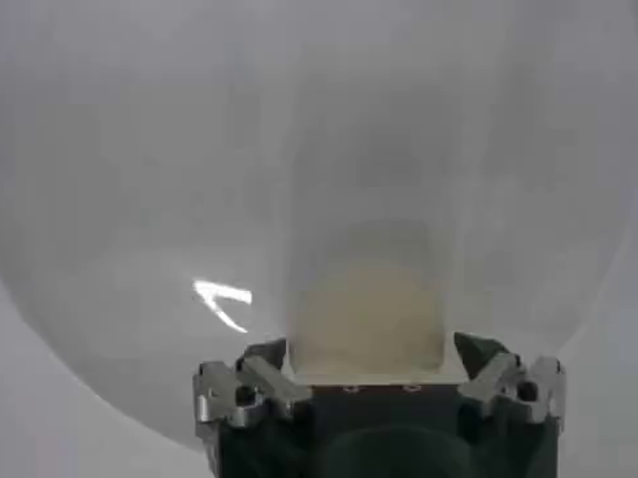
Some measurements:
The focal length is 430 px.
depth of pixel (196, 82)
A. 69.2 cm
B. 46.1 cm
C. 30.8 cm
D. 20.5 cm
D
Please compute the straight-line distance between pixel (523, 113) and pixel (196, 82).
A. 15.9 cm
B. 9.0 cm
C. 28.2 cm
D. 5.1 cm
A
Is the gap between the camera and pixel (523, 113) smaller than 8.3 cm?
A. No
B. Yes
A
